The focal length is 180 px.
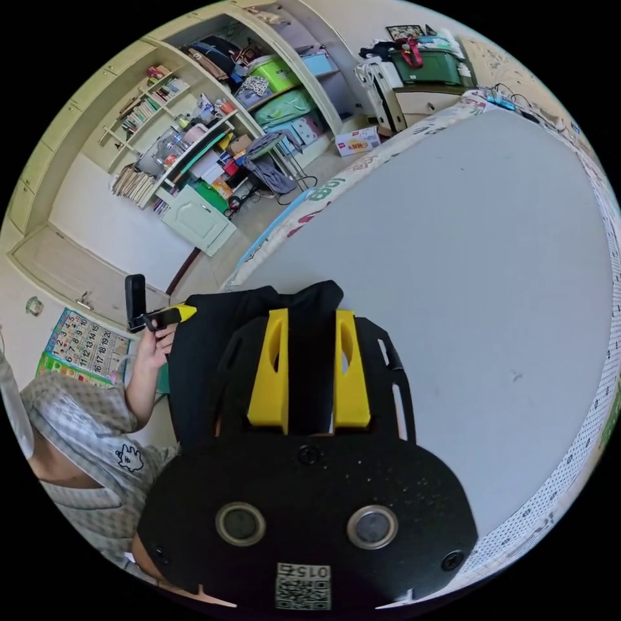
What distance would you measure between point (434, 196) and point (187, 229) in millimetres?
2096

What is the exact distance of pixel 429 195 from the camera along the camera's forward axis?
8.77 inches

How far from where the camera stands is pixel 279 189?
4.834 ft

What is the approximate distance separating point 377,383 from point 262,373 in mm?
49

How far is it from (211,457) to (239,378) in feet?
0.117

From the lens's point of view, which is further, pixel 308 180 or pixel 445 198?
pixel 308 180

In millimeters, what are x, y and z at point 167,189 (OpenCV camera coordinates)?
(-1445, -1267, 1215)

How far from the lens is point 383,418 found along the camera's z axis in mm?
59

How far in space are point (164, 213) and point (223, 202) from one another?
69.1cm

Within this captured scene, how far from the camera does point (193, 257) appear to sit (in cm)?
223.4

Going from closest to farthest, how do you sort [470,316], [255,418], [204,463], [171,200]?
[204,463]
[255,418]
[470,316]
[171,200]

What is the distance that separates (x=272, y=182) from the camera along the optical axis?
55.53 inches

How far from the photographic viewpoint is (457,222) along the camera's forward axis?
7.32 inches

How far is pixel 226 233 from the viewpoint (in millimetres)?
1795

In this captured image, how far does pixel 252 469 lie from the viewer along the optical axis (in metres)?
0.040

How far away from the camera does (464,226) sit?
17.9 cm

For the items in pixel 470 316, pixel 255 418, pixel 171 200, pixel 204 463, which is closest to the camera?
pixel 204 463

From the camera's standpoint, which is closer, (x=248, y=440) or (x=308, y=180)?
(x=248, y=440)

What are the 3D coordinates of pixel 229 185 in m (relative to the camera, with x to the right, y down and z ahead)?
(-0.974, -1.562, 1.723)

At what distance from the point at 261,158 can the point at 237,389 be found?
1.882 metres

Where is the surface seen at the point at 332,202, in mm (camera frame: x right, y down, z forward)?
(42, -230, 328)

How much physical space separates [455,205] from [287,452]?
33.9cm

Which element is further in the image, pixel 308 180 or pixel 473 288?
pixel 308 180
